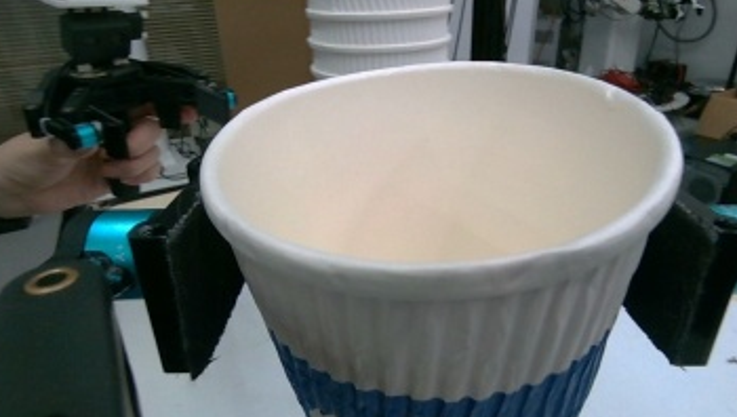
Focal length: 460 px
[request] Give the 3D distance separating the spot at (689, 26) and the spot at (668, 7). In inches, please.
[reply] About 23.2 in
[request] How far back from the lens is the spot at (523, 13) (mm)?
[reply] About 2166 mm
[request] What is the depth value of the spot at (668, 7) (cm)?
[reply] About 245.8 cm
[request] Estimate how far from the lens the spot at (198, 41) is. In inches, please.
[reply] About 91.2 in
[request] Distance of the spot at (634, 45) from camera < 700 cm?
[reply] Yes
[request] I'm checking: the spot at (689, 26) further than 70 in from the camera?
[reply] Yes
